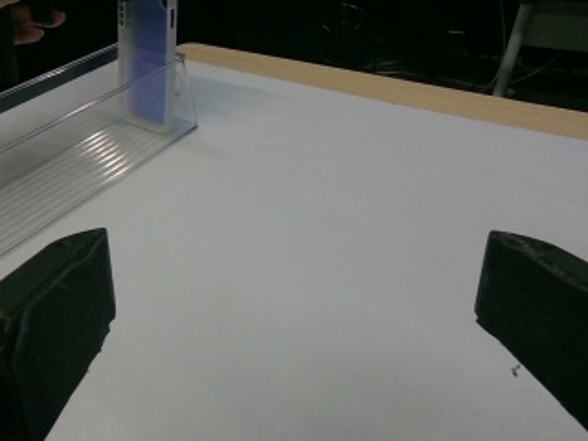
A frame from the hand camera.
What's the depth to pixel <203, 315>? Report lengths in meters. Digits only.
0.233
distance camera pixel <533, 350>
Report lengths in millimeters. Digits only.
80
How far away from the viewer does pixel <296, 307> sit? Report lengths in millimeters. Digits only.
236
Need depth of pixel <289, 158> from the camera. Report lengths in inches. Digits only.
13.7
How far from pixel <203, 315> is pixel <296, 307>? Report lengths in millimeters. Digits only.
56
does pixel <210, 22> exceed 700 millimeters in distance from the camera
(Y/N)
Y
